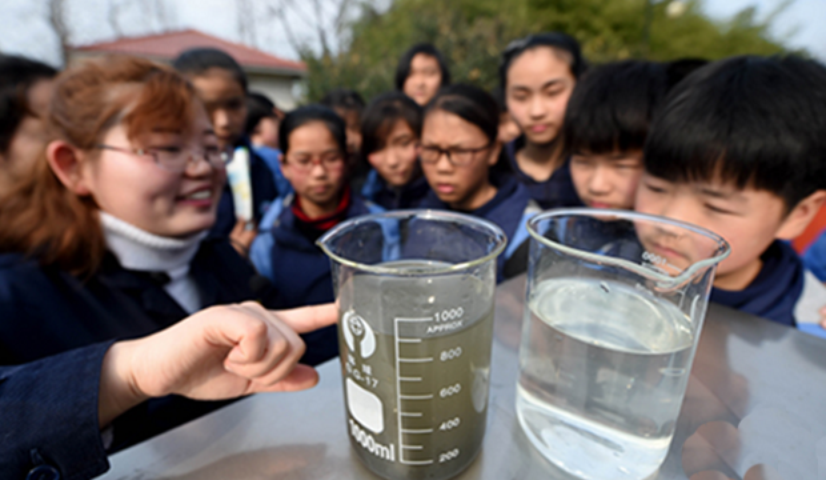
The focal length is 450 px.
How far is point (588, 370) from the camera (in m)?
0.367
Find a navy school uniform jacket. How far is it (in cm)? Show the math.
Position in the image: (300, 268)
Endpoints: (288, 196), (317, 363)
Apparent size = sqrt((317 - 288)^2 + (363 - 196)^2) = 169 px
True size: about 37.1 cm
Depth = focal length * true size / apparent size = 450 * 37.1 / 169 = 98.8 cm
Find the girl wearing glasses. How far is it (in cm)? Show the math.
Position in the image: (307, 218)
Endpoints: (304, 362), (315, 106)
Apparent size = sqrt((315 - 304)^2 + (362 - 106)^2) = 256 px
True size: about 58.8 cm
Depth = focal length * true size / apparent size = 450 * 58.8 / 256 = 103.4 cm
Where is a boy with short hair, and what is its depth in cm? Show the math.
Position in the image: (612, 130)
Endpoints: (593, 207), (629, 60)
Apparent size = sqrt((629 - 593)^2 + (207 - 60)^2) = 151 px
True size: about 24.4 cm
Depth = focal length * true size / apparent size = 450 * 24.4 / 151 = 72.7 cm
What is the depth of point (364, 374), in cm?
36.1
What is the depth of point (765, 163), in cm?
51.6
